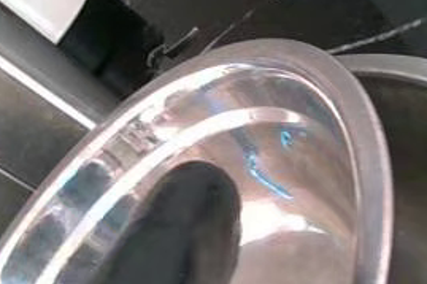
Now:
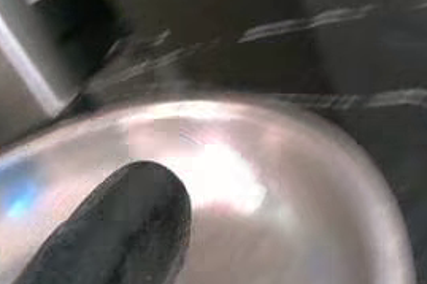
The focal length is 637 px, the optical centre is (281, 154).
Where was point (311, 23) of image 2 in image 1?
out of view
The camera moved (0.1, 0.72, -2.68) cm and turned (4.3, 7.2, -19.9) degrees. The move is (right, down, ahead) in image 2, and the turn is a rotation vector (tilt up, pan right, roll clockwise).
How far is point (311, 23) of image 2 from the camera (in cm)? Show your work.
Same point in image 1: out of view, so can't triangulate
Depth ≈ 31.9 cm
